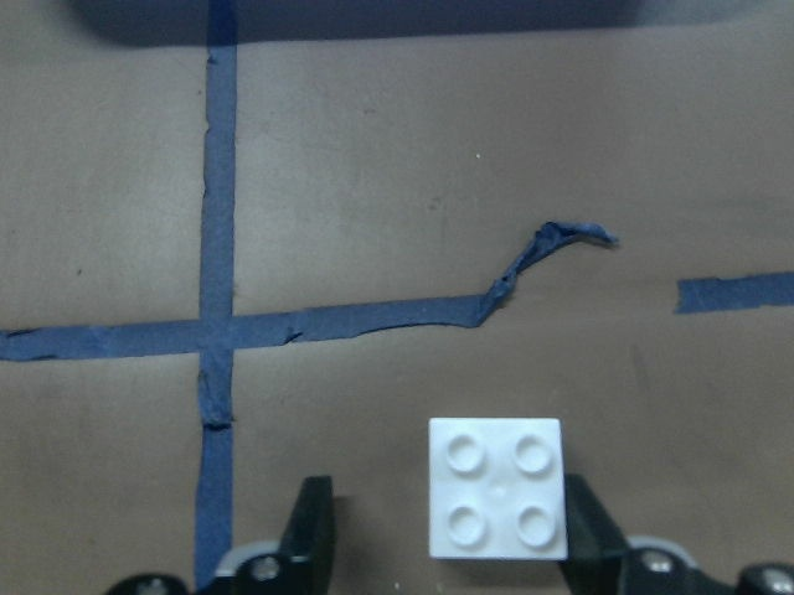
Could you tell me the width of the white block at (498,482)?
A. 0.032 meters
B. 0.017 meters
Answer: A
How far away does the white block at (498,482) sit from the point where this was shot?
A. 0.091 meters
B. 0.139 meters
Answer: B
